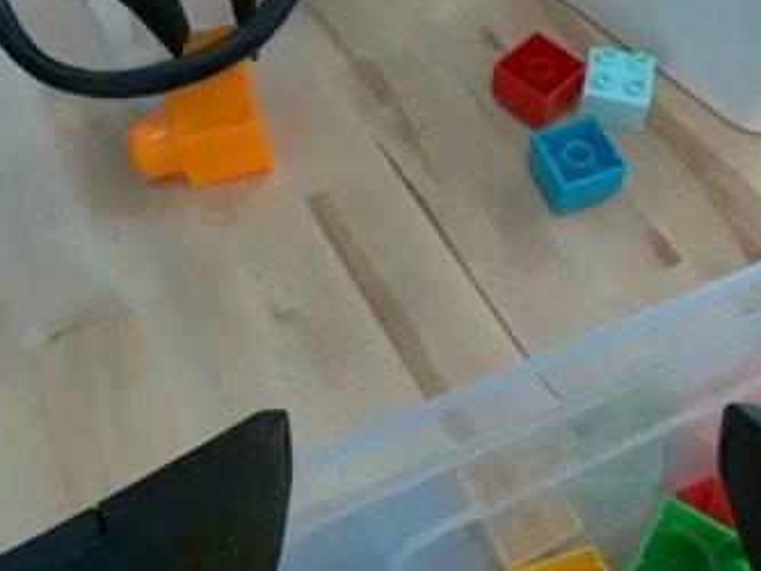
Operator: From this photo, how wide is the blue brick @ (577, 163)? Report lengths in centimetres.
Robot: 3.7 centimetres
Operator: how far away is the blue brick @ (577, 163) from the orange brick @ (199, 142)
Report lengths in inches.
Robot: 6.4 inches
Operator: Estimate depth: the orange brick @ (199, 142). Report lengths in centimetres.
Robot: 31.9 centimetres
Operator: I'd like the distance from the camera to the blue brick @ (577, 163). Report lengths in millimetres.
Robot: 324 millimetres
